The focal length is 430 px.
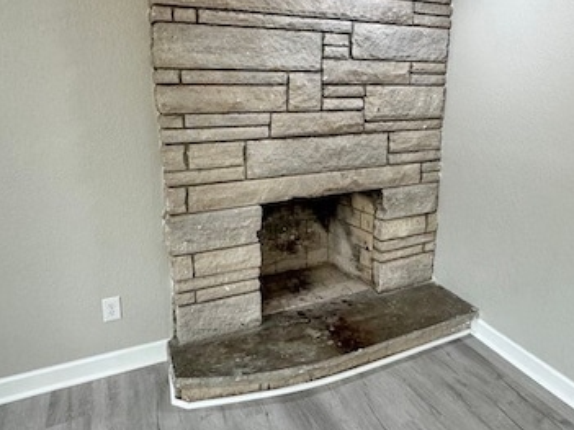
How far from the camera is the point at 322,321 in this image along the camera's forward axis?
236cm

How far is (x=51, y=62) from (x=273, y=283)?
5.55 feet

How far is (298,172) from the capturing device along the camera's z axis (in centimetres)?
213

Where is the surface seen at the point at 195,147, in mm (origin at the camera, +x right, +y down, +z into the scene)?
(-388, -304, 1910)

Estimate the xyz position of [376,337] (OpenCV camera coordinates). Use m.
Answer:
(0.46, 0.59, 2.22)

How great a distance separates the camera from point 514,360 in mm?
2186

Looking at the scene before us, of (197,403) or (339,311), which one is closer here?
(197,403)

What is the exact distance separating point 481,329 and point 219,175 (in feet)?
5.28

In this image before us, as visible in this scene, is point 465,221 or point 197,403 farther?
point 465,221

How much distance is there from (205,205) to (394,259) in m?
1.18

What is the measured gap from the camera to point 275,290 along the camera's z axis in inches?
107

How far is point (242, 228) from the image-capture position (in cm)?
212

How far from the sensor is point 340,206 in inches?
113

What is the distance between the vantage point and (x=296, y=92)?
1993 mm

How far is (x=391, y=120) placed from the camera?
2261mm

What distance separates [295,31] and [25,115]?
45.4 inches

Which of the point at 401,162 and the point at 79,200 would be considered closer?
the point at 79,200

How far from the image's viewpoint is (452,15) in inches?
86.4

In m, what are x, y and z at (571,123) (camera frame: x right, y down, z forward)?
(1.20, -0.39, 1.69)

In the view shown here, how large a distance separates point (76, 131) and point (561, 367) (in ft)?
7.66

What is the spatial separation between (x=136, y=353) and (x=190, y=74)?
4.40ft
